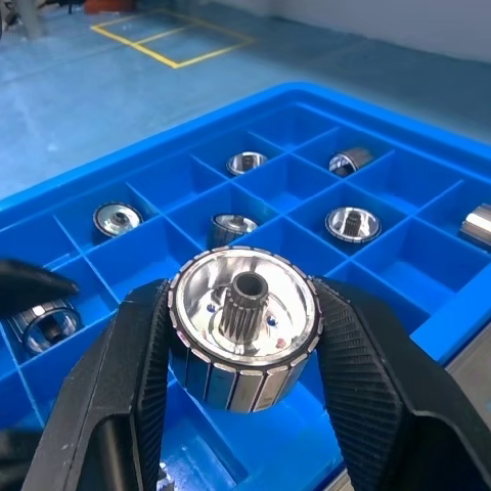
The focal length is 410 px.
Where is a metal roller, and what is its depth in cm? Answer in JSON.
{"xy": [244, 312], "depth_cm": 8.4}
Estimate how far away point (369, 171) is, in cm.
26.4
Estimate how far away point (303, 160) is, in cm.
27.5
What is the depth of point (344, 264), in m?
0.20
